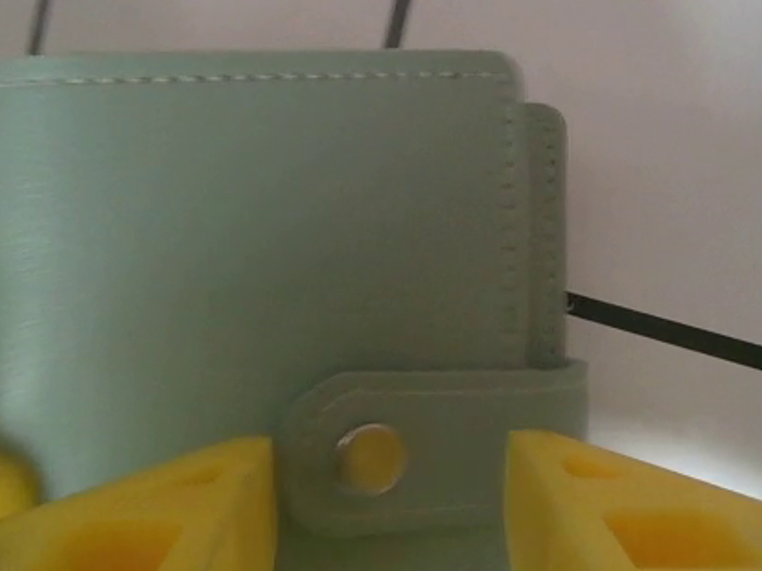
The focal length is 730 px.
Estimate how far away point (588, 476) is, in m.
0.078
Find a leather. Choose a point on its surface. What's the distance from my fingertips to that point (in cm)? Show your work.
Where the fingertips would meet: at (390, 471), depth ≈ 9.3 cm
Leather: at (455, 417), depth ≈ 9.6 cm
Forward = object depth - fingertip depth = 9.6 - 9.3 = 0.3 cm
Right of the fingertips ≈ 0.9 cm
Down from the fingertips ≈ -0.6 cm
Straight-line distance = √(forward² + right² + down²) = √(0.3² + 0.9² + (-0.6)²) = 1.1 cm
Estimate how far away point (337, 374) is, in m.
0.094
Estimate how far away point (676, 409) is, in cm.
12.5
